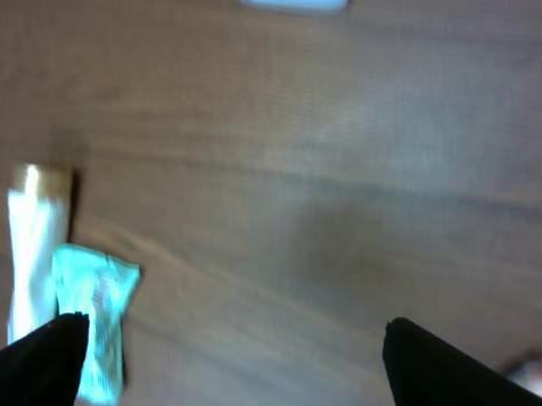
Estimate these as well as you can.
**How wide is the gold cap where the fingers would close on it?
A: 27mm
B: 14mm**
A

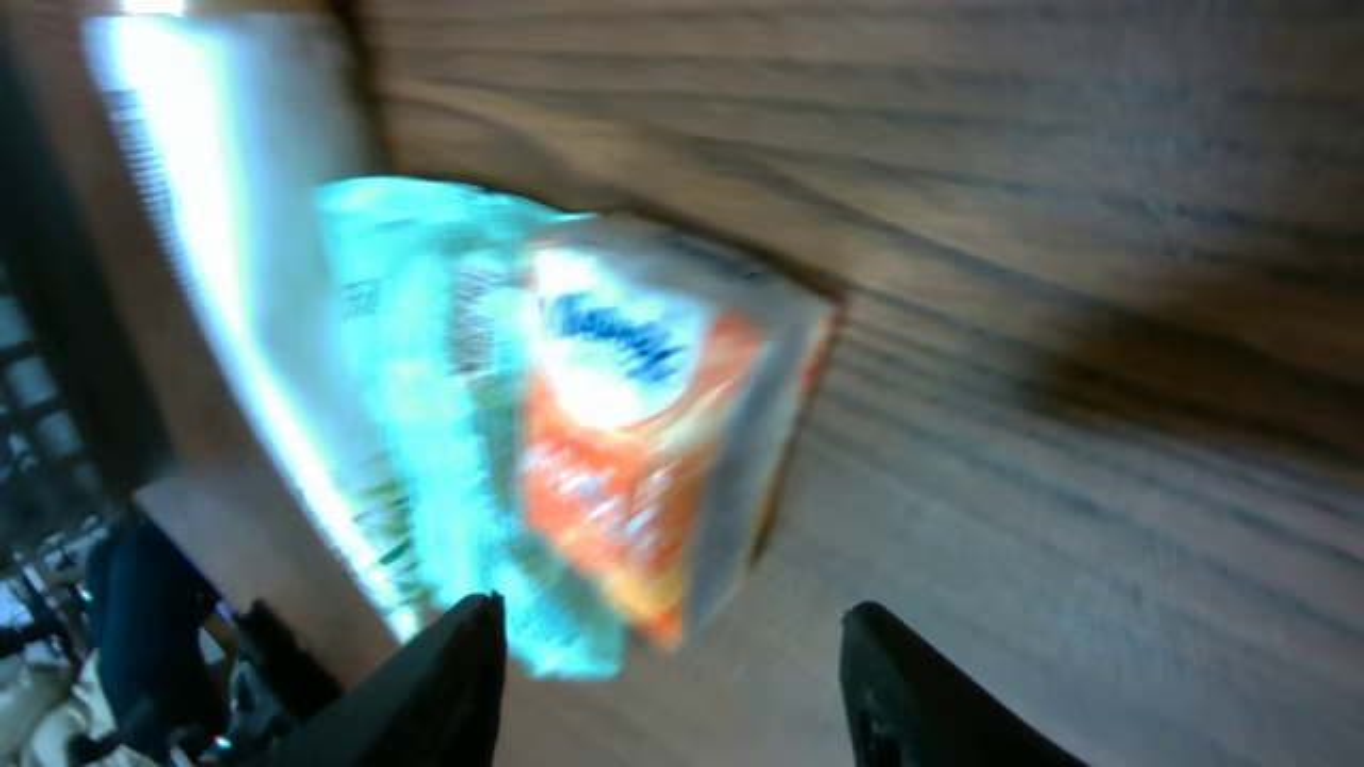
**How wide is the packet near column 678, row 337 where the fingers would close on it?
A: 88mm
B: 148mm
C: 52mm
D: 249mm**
C

